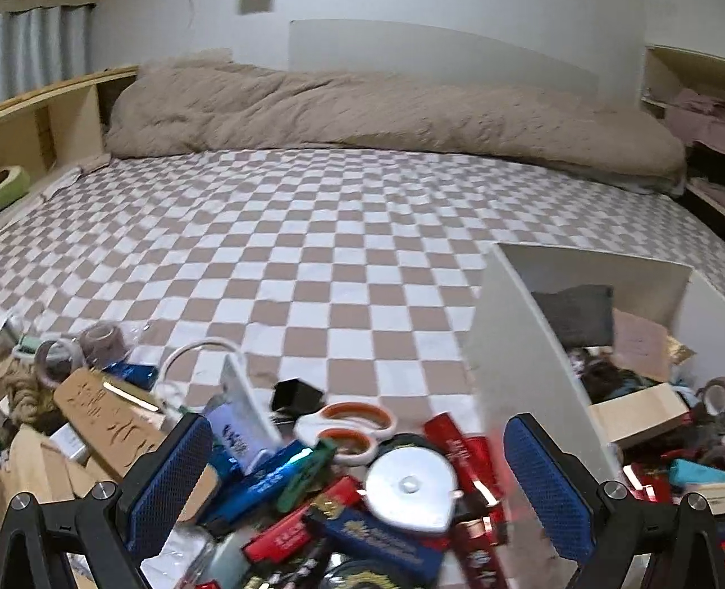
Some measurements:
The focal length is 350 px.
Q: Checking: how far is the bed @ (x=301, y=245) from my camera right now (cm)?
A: 44.4 cm
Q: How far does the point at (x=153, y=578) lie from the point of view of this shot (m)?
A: 0.104 m
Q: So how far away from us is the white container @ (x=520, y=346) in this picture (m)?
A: 0.183 m
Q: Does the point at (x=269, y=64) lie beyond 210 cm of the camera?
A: Nope
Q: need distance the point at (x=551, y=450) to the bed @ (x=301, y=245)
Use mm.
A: 403 mm
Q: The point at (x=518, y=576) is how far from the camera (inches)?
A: 5.3 in
